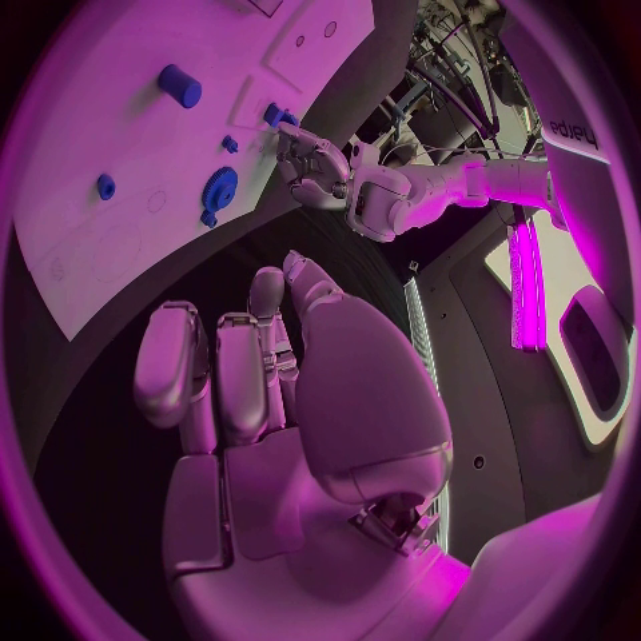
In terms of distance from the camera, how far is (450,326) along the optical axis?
67.24 inches

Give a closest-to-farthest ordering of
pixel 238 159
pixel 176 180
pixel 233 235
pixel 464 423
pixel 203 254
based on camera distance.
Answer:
pixel 176 180, pixel 238 159, pixel 203 254, pixel 233 235, pixel 464 423

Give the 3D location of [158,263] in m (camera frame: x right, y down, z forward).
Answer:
(-0.238, -0.069, 0.207)

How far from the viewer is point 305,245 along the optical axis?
4.240 ft

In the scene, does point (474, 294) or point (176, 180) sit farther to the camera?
point (474, 294)

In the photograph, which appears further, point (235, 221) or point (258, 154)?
point (235, 221)

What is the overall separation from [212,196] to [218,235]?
0.15 meters

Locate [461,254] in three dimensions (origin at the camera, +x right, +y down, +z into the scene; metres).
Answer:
(2.137, -0.778, 2.064)

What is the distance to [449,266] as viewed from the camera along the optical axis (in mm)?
2170

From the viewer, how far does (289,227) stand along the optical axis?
1220 millimetres

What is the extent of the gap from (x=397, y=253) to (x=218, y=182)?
3.16 m

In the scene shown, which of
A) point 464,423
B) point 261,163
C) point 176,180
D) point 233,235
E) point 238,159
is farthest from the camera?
point 464,423

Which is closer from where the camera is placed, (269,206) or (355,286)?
(269,206)

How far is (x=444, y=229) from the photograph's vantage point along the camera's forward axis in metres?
2.34

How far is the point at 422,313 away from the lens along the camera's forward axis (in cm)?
220.8

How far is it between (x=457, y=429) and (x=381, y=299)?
136.9 centimetres

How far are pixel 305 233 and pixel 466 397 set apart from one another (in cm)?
178.7

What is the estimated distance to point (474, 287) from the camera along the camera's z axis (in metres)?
1.64

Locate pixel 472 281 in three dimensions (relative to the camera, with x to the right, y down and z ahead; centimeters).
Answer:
(193.2, -39.2, 171.0)

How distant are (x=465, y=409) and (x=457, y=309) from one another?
997mm

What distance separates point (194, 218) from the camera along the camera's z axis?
8.61 inches

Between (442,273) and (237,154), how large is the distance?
2.87 meters

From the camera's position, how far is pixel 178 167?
13.2 centimetres
